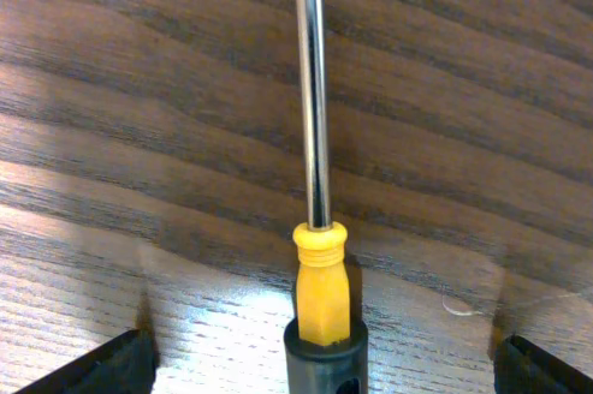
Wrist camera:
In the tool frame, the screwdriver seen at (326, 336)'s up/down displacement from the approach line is 0.015 m up.
